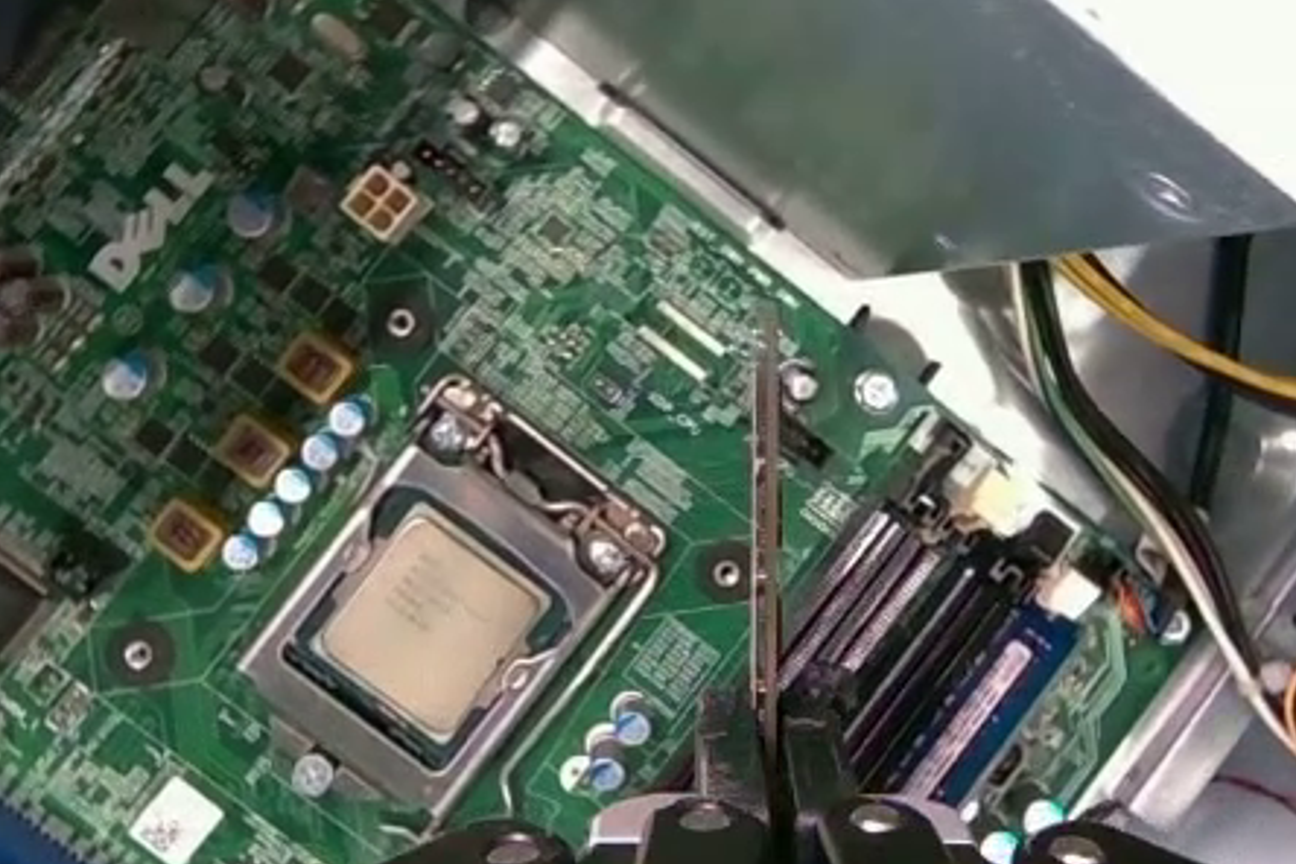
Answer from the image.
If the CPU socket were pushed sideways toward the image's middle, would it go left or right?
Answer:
right
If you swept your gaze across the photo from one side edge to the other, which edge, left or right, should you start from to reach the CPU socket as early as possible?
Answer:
left
